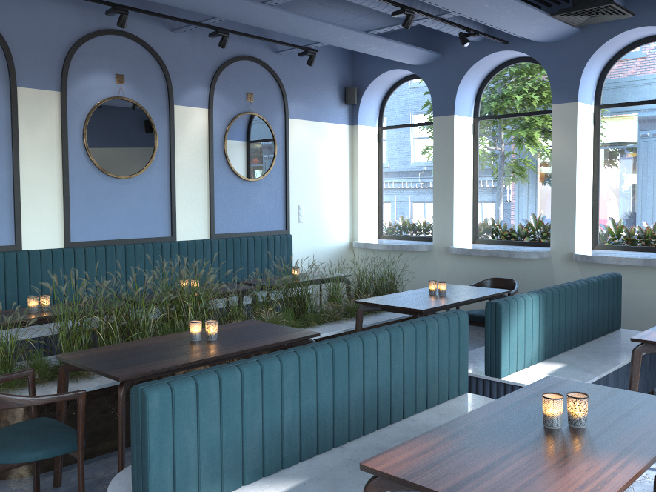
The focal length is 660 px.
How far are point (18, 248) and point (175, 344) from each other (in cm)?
301

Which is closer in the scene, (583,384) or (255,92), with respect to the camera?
(583,384)

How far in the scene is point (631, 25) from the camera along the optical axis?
689cm

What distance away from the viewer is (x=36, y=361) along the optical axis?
4.30 metres

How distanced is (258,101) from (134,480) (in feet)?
20.9

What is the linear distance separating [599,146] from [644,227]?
1.07 metres

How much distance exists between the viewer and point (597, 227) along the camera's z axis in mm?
7734

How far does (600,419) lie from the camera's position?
2.60 metres

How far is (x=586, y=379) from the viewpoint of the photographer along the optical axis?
4282mm

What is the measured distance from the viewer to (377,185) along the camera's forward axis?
989 cm

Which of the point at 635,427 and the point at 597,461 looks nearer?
the point at 597,461

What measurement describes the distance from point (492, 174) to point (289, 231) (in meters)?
2.77

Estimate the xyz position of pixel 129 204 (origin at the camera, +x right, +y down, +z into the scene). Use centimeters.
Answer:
(-211, -45, 698)

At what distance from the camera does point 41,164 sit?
247 inches

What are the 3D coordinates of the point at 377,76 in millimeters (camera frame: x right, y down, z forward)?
(692, -2382, 9203)

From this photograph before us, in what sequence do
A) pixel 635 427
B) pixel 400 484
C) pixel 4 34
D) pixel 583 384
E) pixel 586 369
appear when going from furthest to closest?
pixel 4 34 → pixel 586 369 → pixel 583 384 → pixel 635 427 → pixel 400 484

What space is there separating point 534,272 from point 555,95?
2.05 m

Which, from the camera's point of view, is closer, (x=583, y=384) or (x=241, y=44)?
(x=583, y=384)

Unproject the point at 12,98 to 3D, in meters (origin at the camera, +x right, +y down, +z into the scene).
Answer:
(-2.92, -1.36, 6.01)

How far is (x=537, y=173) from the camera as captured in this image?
8218 millimetres

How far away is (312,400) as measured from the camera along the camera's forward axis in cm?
298

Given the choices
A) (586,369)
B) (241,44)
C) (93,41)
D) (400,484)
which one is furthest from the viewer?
(241,44)

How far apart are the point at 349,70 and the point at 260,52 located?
1.70 m
